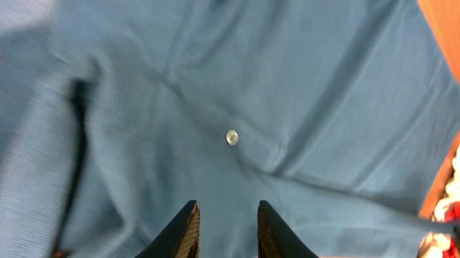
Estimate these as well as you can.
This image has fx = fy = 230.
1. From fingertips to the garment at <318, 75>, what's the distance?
194 millimeters
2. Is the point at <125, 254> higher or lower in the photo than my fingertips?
lower
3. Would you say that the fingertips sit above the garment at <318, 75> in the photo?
no
